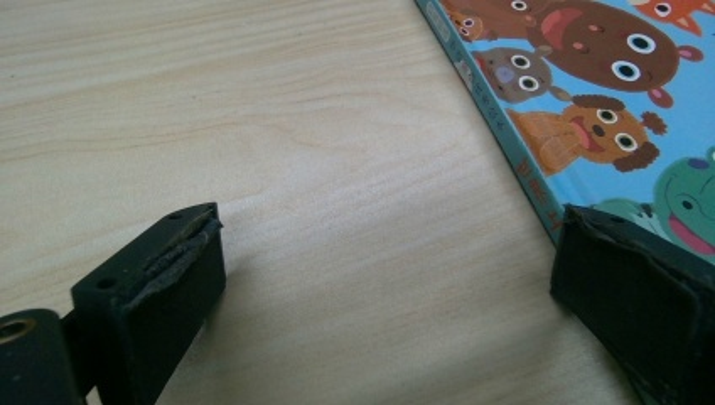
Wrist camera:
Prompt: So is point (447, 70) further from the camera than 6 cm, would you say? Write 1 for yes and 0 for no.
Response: 1

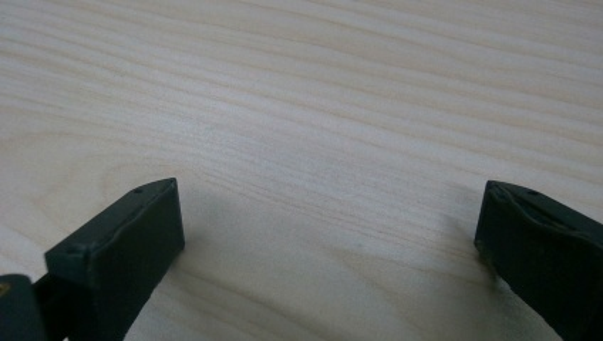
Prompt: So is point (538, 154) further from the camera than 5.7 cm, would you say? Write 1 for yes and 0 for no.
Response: 1

